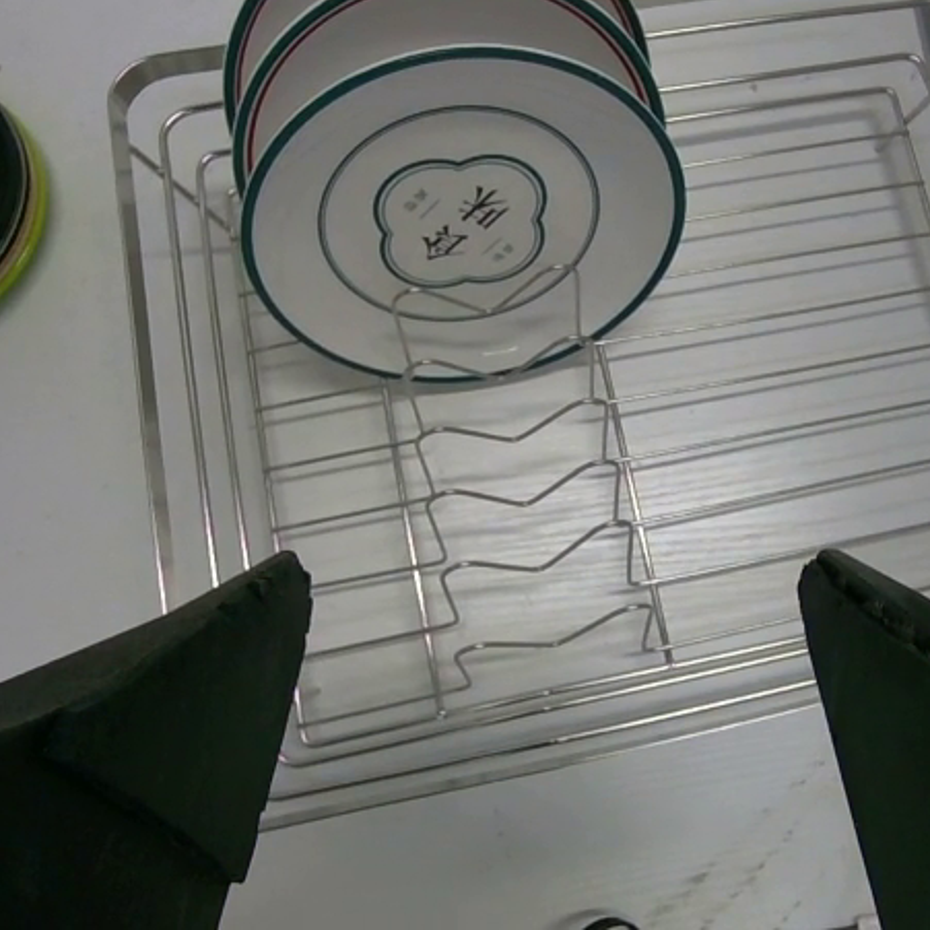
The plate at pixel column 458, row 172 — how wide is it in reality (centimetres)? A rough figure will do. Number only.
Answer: 17
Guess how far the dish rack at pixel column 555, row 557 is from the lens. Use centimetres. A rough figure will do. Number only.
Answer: 40
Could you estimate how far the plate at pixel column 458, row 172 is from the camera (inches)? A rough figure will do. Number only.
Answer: 12
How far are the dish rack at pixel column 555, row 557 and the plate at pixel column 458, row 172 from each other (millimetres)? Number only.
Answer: 187
